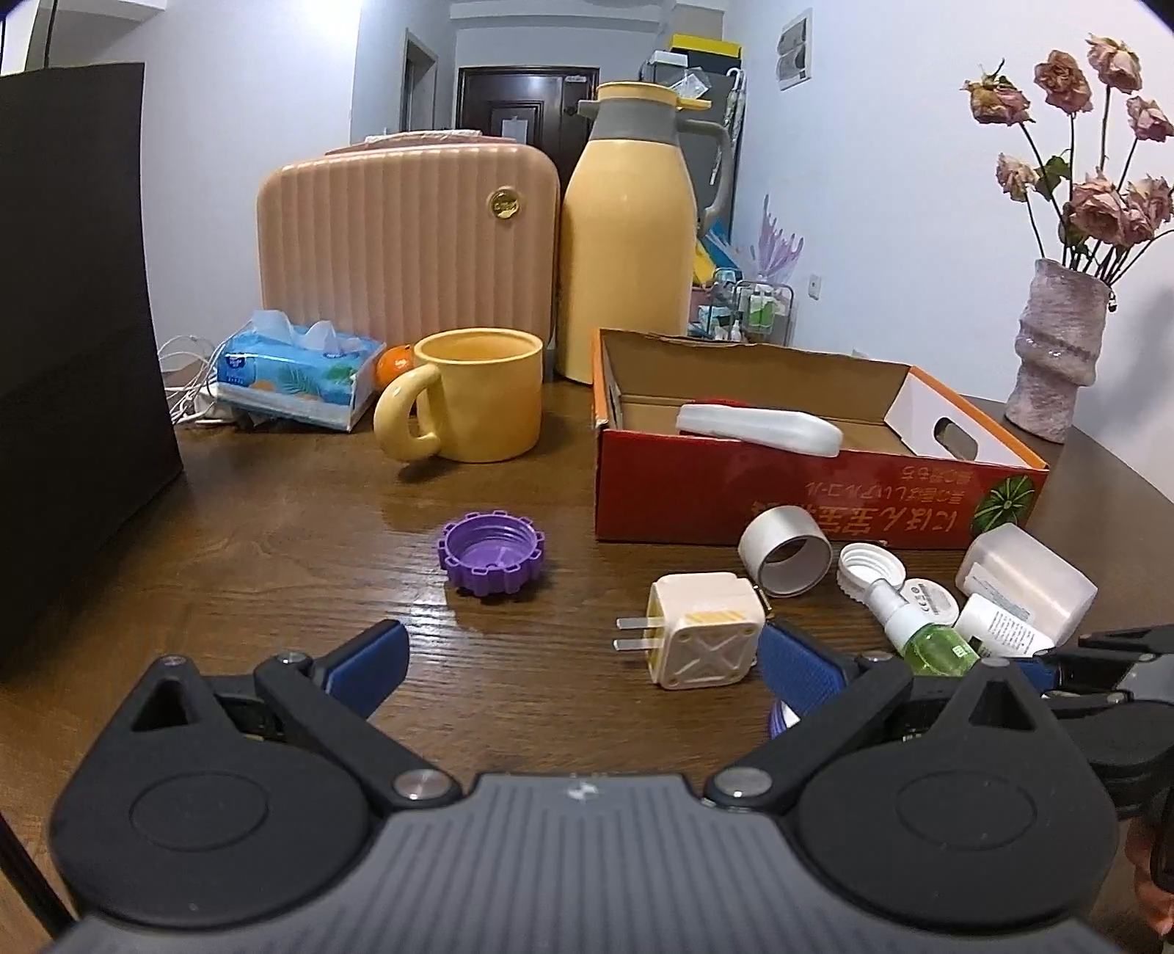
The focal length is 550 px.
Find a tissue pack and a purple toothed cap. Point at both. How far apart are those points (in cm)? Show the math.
Tissue pack: at (315, 376), depth ≈ 39.5 cm
Purple toothed cap: at (495, 551), depth ≈ 28.7 cm
Difference in the image plane ≈ 20.8 cm
Depth difference = 39.5 − 28.7 = 10.8 cm
Straight-line distance = √(difference in the image plane² + depth difference²) = √(20.8² + 10.8²) = 23.4 cm
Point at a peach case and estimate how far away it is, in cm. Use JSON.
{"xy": [385, 243], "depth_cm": 45.3}
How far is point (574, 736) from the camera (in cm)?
20.0
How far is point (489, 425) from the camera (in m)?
0.38
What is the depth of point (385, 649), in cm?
11.9
